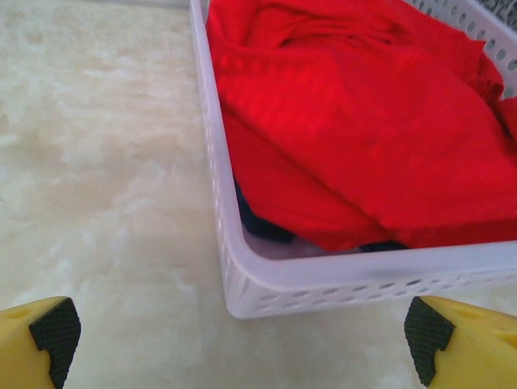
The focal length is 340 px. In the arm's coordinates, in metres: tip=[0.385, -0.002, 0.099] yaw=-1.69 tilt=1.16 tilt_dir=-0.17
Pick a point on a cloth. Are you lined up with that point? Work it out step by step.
Cloth: at (368, 126)
Going straight down, the gripper lands at: (220, 379)
Error right in the picture ≈ 0.076 m
Error up in the picture ≈ 0.120 m
Picture right, in the arm's axes = (cos(yaw), sin(yaw)) = (cos(-1.69), sin(-1.69)) = (-0.119, -0.993)
Picture up, in the arm's axes = (-sin(yaw), cos(yaw)) = (0.993, -0.119)
Move = error right · picture right + error up · picture up = 0.076 · (-0.119, -0.993) + 0.120 · (0.993, -0.119) = (0.110, -0.090) m
Target = tip + move = (0.385, -0.002) + (0.110, -0.090) = (0.495, -0.092) m
Length of the move = √(0.110² + (-0.090)²) = 0.142 m
Lined up (within 0.02 m)? 0.142 ≥ 0.02, so no
